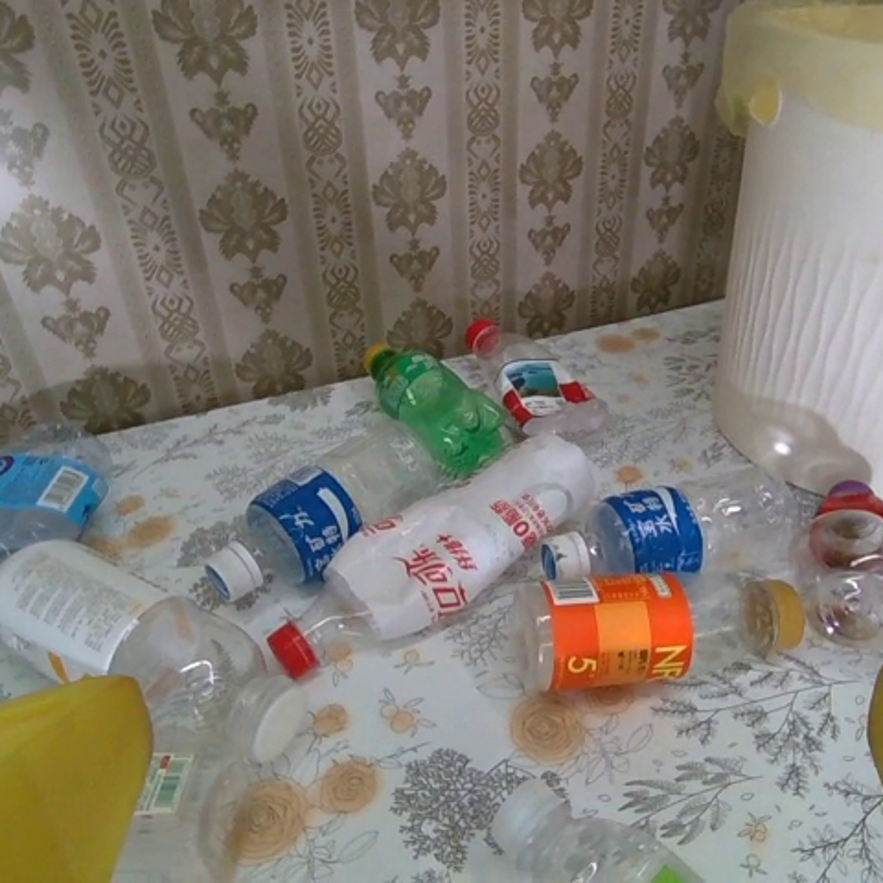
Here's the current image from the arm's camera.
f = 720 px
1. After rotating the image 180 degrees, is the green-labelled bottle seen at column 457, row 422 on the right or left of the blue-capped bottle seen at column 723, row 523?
right
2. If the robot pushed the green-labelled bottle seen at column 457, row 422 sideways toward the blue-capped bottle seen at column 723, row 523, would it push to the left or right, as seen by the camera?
right
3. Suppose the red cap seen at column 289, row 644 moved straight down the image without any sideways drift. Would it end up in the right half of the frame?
no
